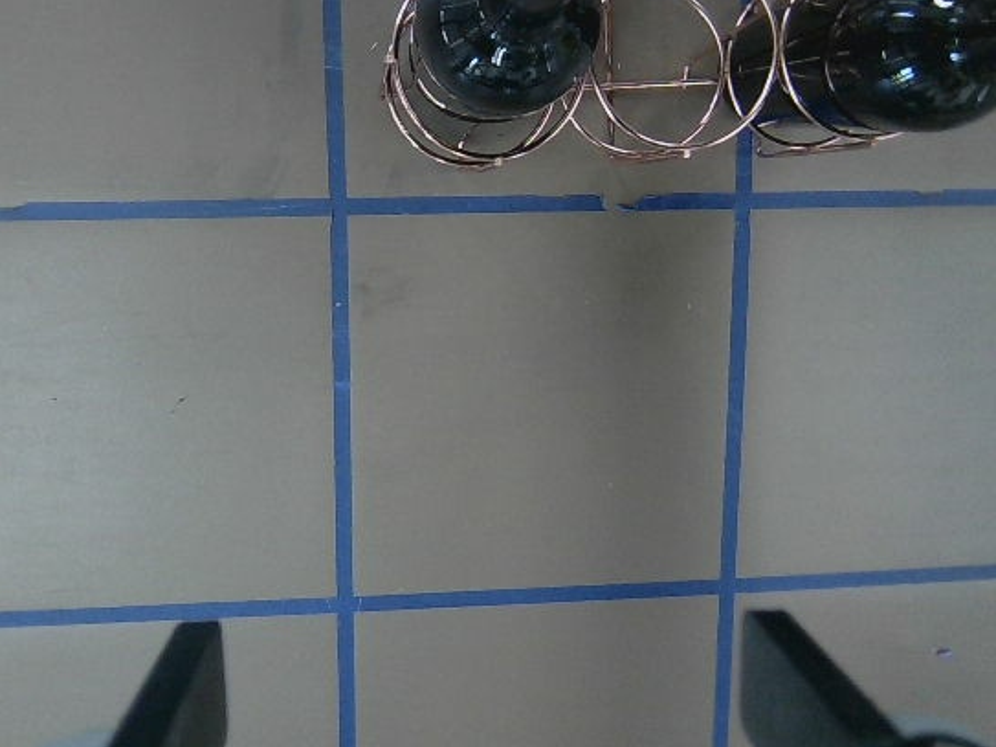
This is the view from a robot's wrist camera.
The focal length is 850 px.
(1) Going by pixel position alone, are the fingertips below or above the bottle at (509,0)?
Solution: Below.
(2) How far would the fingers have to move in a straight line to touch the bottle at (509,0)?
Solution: 202 millimeters.
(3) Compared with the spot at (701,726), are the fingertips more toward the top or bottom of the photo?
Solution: Top.
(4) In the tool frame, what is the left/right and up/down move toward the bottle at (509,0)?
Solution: Right 19 millimeters, up 152 millimeters.
